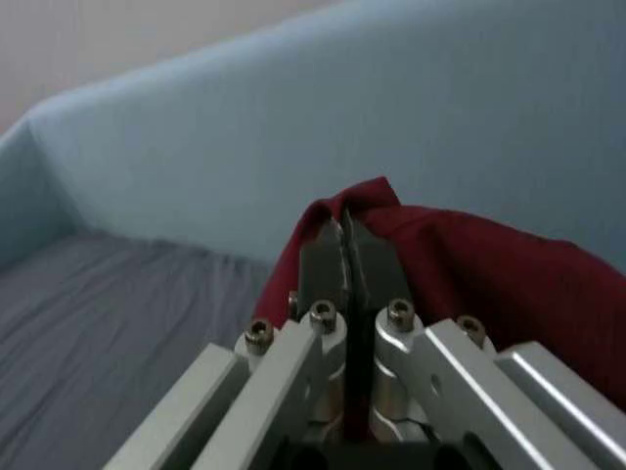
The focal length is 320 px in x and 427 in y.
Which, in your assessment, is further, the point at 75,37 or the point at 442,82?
the point at 75,37

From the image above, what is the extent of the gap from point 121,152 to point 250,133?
0.500m

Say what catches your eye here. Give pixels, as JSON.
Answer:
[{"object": "red garment", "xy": [469, 265]}]

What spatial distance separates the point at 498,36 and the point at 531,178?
0.510ft

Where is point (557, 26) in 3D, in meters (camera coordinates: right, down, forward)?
(0.298, -0.189, 0.379)

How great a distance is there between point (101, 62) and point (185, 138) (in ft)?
1.560

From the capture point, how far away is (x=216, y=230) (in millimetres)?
848

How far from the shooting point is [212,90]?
680 millimetres

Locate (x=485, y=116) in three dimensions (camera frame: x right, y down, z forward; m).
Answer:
(0.250, -0.129, 0.450)

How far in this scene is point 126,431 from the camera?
0.455 meters

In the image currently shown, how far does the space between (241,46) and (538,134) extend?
528 mm

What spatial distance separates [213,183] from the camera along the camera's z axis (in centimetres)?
78.5

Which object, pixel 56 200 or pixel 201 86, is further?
pixel 56 200

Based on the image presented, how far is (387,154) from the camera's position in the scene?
0.540 m

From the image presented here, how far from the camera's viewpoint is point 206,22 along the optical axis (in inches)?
30.40

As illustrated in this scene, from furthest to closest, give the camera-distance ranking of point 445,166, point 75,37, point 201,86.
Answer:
point 75,37 → point 201,86 → point 445,166

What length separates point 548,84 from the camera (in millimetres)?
403

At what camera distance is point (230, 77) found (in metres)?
0.648
